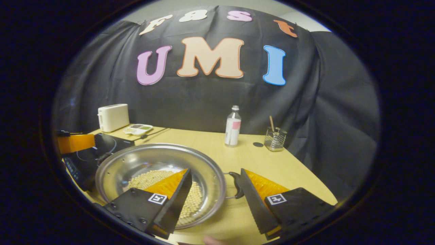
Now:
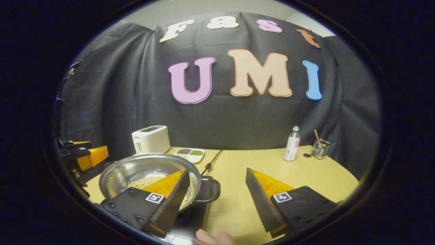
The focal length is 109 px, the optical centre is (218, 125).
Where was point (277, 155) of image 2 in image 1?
[218, 137]
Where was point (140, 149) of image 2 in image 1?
[101, 121]
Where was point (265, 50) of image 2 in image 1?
[222, 36]
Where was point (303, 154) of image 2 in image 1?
[254, 143]
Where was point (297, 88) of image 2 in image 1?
[253, 71]
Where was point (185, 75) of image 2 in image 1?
[148, 61]
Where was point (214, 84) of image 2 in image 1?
[167, 68]
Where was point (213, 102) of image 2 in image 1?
[165, 83]
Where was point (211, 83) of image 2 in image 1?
[165, 67]
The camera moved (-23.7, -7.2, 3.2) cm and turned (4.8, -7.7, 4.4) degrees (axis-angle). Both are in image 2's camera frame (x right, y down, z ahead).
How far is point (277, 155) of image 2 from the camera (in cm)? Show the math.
Same point in image 1: (218, 137)
Lens distortion: too large to triangulate
Depth by eye ≈ 52.8 cm
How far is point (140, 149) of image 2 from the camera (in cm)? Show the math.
Same point in image 1: (101, 121)
Lens distortion: too large to triangulate
Depth by eye ≈ 40.5 cm
